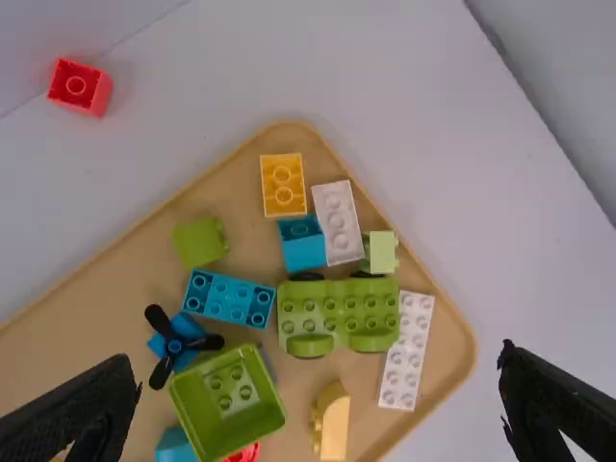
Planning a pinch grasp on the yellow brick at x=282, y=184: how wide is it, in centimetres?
About 3.3cm.
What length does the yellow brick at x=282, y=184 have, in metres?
About 0.051m, I think.
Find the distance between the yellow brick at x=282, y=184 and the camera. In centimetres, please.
It's 29.0cm away.
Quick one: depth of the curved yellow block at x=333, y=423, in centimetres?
Roughly 27.9cm from the viewpoint.
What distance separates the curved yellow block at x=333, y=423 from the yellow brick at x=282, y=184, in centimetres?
roughly 18.5cm
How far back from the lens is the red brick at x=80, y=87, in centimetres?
About 28.0cm.
